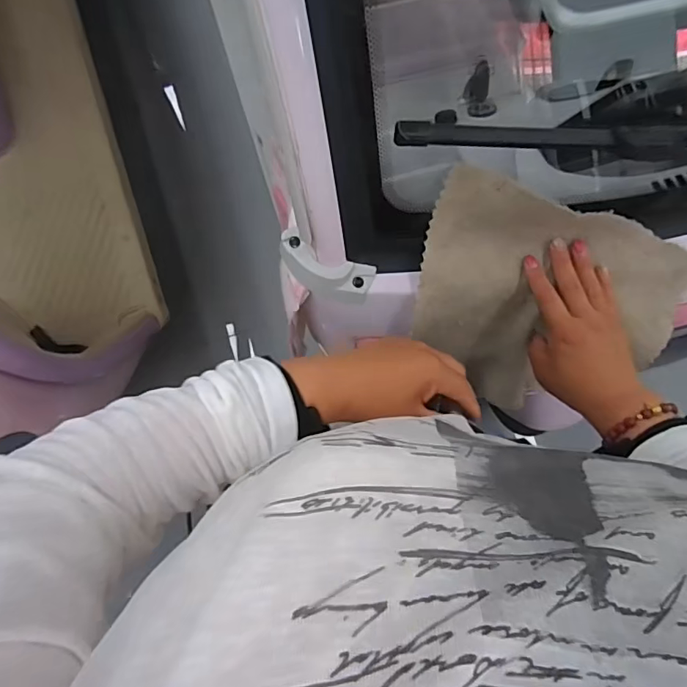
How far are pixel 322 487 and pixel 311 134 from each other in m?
0.27

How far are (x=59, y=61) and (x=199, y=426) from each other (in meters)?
1.28

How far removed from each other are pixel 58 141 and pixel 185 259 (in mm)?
383

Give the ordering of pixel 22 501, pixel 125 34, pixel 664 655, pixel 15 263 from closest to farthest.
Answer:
1. pixel 664 655
2. pixel 22 501
3. pixel 15 263
4. pixel 125 34

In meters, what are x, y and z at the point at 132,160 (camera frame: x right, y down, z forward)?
(-0.551, -0.479, 1.332)

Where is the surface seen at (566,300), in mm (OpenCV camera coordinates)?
(206, -39, 455)

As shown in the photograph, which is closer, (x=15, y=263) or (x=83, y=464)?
(x=83, y=464)

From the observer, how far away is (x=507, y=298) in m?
0.48

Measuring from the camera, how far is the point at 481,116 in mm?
593

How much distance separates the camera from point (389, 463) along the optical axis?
0.627 ft

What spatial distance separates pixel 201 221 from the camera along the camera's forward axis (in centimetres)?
143.0

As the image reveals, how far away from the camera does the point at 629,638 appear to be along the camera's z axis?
143mm

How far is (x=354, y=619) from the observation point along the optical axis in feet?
0.47

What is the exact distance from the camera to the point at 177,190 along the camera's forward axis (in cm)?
145.7

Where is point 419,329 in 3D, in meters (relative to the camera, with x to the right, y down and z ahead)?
(0.076, -0.014, 0.490)

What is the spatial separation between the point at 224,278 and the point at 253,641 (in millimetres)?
1336

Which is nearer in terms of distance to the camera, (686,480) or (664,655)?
(664,655)

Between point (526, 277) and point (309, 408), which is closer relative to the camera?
point (309, 408)

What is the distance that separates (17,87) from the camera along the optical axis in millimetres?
1191

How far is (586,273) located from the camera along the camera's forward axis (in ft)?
1.50

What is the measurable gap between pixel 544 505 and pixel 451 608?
6.0 cm

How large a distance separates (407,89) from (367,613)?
604mm

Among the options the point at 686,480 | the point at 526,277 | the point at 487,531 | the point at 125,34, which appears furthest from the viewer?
the point at 125,34
